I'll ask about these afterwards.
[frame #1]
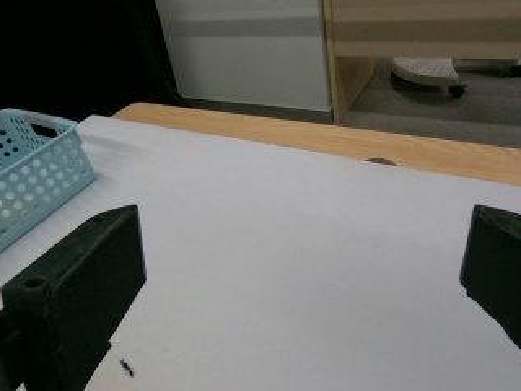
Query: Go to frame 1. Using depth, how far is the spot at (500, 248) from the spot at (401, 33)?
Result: 138.0 cm
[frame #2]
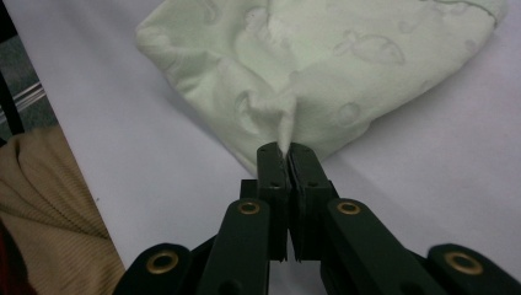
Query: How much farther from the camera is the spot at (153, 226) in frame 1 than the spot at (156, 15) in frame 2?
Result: 28.2 cm
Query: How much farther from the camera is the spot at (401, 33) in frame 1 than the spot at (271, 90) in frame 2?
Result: 112.8 cm
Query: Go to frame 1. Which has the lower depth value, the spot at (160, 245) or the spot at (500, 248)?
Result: the spot at (500, 248)
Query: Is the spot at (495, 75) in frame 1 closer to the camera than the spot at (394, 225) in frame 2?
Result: no
